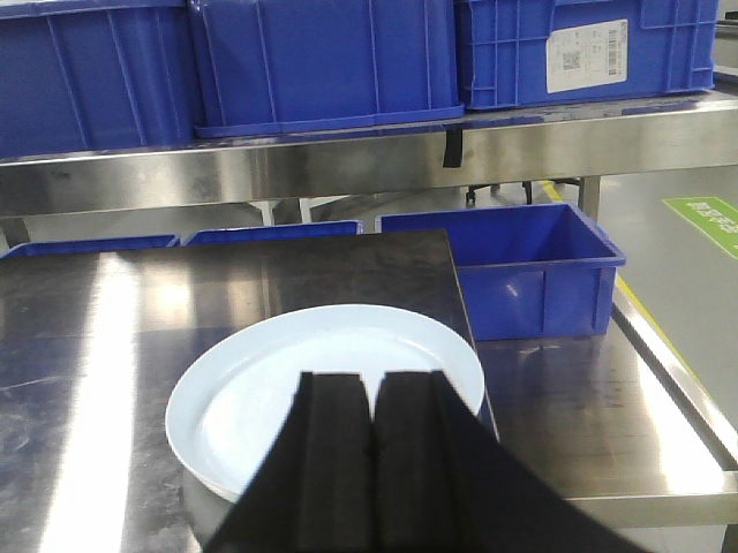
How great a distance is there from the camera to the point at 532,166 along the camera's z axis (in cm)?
58.3

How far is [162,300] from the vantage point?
1.677 feet

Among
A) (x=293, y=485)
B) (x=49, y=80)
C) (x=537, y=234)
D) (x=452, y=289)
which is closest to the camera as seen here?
(x=293, y=485)

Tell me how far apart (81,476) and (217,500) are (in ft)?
0.280

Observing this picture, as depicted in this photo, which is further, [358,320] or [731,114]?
[731,114]

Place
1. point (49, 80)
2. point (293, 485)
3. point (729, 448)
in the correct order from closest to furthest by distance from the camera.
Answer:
point (293, 485), point (49, 80), point (729, 448)

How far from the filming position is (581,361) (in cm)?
106.9

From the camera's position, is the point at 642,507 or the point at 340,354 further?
the point at 642,507

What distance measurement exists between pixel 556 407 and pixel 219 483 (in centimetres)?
78.1

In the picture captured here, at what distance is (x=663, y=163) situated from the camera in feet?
1.889

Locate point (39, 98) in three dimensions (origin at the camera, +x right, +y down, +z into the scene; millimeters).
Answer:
(-369, -176, 650)

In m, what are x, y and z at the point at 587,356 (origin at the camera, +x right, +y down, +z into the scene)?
(0.414, 0.193, 1.079)

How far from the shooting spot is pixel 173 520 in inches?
10.99

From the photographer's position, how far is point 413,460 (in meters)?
0.088

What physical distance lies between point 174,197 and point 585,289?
31.49 inches

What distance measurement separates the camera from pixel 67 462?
326 millimetres

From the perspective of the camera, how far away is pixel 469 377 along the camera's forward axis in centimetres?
34.3

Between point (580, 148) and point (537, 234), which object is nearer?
point (580, 148)

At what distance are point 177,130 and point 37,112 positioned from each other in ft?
0.494

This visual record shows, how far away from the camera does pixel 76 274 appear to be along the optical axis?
578 mm

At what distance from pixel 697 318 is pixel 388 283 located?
1.583 m

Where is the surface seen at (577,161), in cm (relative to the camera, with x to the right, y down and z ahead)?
(21.1, -9.3, 57.8)

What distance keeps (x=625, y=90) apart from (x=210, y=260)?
0.569 m
